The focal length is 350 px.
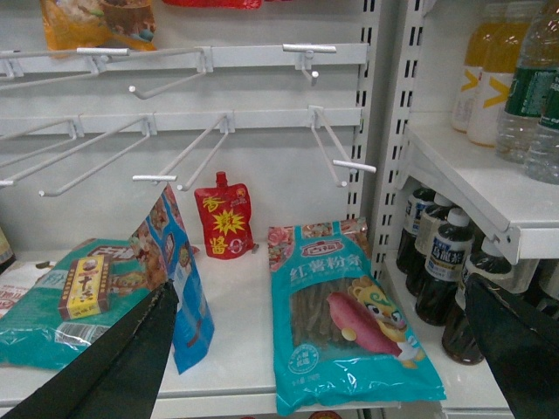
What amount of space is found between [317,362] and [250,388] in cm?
9.4

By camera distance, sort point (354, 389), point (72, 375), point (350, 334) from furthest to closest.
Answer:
point (350, 334), point (354, 389), point (72, 375)

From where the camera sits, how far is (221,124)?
59.6 cm

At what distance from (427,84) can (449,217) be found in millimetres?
242

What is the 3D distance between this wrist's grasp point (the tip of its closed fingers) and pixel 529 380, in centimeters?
5.3

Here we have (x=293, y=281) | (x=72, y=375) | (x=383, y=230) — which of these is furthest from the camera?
(x=383, y=230)

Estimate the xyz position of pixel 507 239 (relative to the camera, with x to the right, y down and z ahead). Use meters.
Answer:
(0.215, 0.021, 0.339)

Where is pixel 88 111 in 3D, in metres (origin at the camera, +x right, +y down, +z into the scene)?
(-0.336, -0.183, 0.596)

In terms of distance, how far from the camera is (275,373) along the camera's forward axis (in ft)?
1.481

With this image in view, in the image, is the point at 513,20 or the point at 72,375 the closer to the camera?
the point at 72,375

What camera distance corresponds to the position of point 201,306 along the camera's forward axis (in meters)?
0.508

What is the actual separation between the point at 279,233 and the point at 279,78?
30.1 centimetres

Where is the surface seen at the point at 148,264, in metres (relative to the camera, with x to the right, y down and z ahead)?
(-0.149, 0.049, 0.379)

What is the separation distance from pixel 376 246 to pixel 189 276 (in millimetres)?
442

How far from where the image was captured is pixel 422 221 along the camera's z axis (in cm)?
62.0

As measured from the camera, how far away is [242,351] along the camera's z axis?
1.657 feet

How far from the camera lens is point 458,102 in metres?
0.582

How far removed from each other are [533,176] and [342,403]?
14.09 inches

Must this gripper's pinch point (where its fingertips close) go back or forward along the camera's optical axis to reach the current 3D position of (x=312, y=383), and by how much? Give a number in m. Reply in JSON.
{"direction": "forward", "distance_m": 0.326}

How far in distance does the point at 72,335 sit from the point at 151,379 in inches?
18.46

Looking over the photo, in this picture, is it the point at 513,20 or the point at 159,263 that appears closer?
the point at 159,263

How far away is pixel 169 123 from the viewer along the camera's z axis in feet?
1.948

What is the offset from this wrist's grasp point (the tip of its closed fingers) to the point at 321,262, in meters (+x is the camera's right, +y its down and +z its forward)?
(0.053, 0.054, 0.514)

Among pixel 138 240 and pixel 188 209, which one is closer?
pixel 138 240

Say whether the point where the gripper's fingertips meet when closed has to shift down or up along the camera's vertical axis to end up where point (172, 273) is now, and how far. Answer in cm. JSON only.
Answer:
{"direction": "down", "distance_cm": 4.6}

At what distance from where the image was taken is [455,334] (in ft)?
1.754

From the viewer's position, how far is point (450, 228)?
21.32 inches
